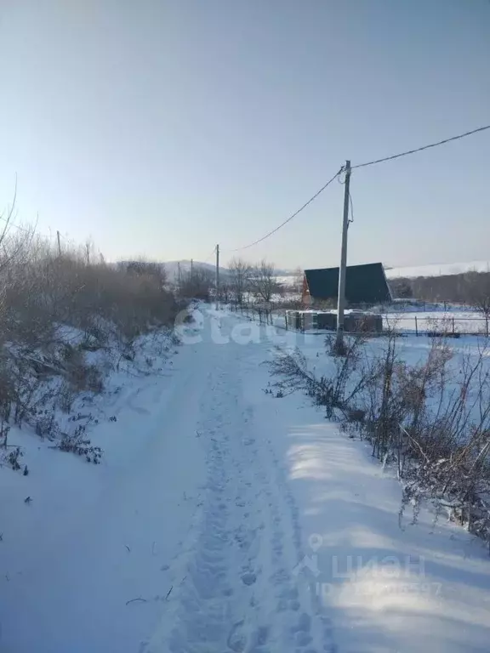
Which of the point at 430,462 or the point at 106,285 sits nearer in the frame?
the point at 430,462

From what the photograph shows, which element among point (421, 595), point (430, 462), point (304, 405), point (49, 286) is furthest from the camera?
point (49, 286)

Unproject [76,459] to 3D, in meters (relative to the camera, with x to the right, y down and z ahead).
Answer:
(-2.15, 1.71, 4.77)

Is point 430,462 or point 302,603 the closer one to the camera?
point 302,603

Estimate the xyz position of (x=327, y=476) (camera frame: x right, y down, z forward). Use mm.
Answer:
(991, 1813, 4496)

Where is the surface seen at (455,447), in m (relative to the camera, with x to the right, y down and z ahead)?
(2.32, 1.34, 4.11)

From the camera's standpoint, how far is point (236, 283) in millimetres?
50969

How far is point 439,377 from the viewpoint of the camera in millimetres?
6586

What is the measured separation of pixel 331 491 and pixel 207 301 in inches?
1924

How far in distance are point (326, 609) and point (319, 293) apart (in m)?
31.3

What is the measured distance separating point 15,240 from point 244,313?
27948mm

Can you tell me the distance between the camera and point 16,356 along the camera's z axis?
6.28 metres

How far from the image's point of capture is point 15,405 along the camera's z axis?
5.02m

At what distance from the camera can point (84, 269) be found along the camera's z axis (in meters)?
14.6

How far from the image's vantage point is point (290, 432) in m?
6.20

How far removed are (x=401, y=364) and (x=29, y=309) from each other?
6976 mm

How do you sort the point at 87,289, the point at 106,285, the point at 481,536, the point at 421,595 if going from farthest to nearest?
the point at 106,285
the point at 87,289
the point at 481,536
the point at 421,595

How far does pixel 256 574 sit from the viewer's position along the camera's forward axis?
3273 millimetres

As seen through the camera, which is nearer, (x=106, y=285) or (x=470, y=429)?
(x=470, y=429)

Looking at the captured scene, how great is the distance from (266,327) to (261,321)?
4023 millimetres

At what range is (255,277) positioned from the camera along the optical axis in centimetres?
5281

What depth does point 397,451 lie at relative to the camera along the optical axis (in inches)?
183

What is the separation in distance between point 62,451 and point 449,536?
437 centimetres
